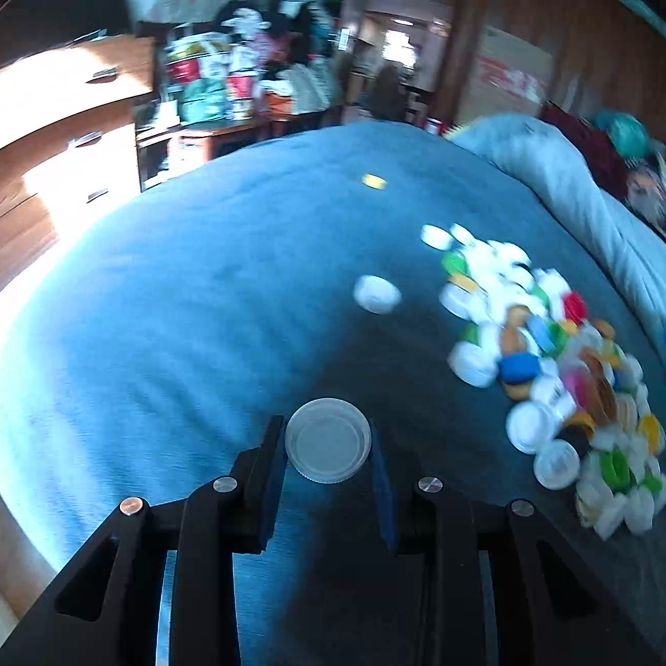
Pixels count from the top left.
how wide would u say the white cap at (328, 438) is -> About 3.1 cm.
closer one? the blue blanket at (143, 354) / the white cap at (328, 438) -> The white cap.
